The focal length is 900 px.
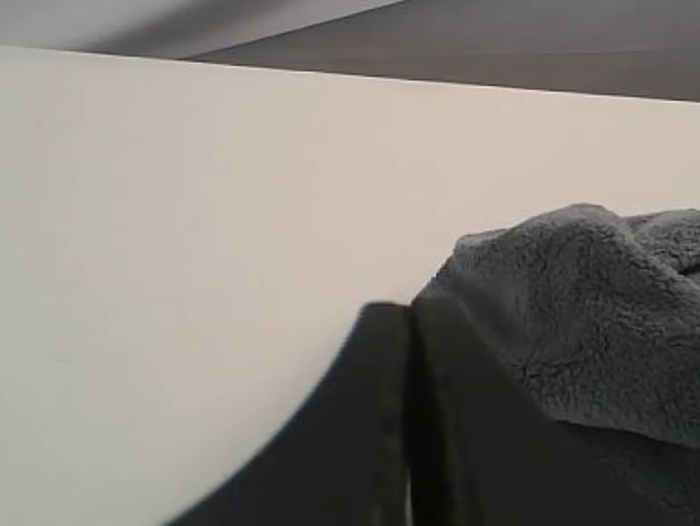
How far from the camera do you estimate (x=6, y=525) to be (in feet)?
1.145

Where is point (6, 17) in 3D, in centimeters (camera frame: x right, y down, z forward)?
(-40.9, -29.4, 108.5)

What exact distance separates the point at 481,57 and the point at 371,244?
1.986 ft

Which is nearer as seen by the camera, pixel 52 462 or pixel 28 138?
pixel 52 462

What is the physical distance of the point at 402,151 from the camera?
58.1 cm

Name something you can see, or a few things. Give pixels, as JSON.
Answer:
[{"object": "towel", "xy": [699, 349]}]

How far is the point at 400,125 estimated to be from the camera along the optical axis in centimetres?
61.3

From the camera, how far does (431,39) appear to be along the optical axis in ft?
3.379

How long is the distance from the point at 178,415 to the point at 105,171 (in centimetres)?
21.6

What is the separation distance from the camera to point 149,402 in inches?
15.71

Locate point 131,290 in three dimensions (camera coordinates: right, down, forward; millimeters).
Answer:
(-108, 13, 461)

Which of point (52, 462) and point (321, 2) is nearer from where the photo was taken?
point (52, 462)

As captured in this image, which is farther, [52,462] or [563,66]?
[563,66]

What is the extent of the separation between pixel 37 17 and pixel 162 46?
0.151 meters

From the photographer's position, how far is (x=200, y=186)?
1.781ft

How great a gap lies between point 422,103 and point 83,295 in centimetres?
28.9

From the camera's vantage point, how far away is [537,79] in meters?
1.043

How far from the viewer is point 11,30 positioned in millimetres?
1092
